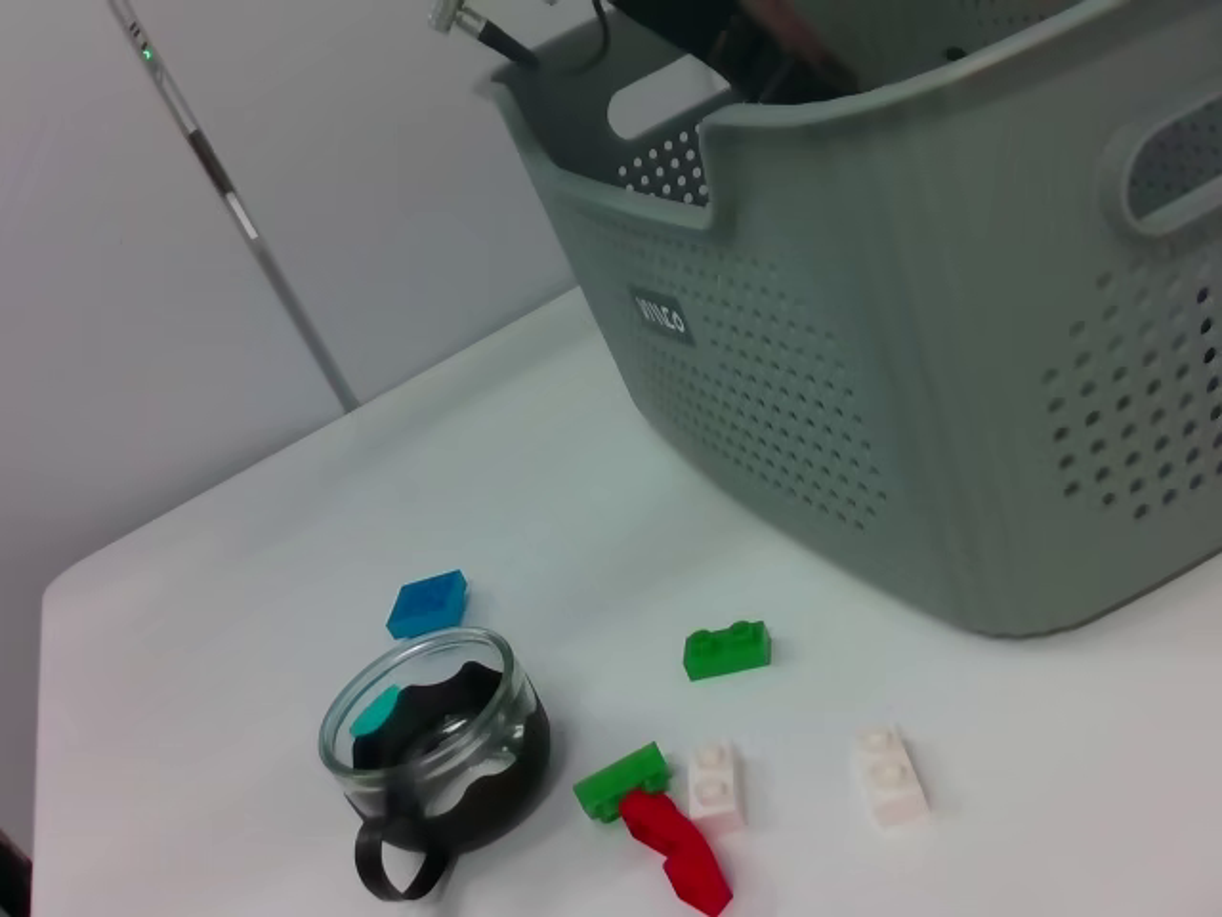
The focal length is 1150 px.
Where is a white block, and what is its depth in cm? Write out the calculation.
Pixel: (884, 765)
Opposite edges: (873, 731), (904, 823)
Span in the image = sqrt((904 - 873)**2 + (823 - 731)**2) = 97 px
Physical span ~ 3.0 cm
Depth = focal length * physical span / span in the image = 1150 * 3.0 / 97 = 35.6 cm
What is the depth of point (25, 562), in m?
0.81
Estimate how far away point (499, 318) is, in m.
0.88
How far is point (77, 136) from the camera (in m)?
0.73
